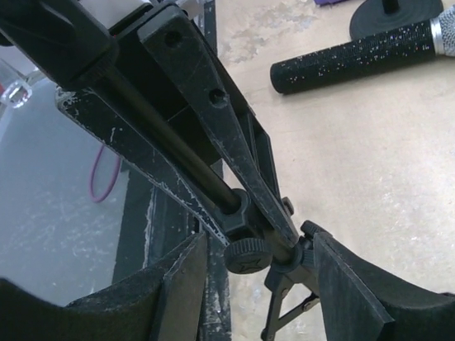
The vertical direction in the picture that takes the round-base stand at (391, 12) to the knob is down.
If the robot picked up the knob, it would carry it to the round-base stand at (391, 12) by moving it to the right in the frame.
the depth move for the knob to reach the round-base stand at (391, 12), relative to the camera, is farther
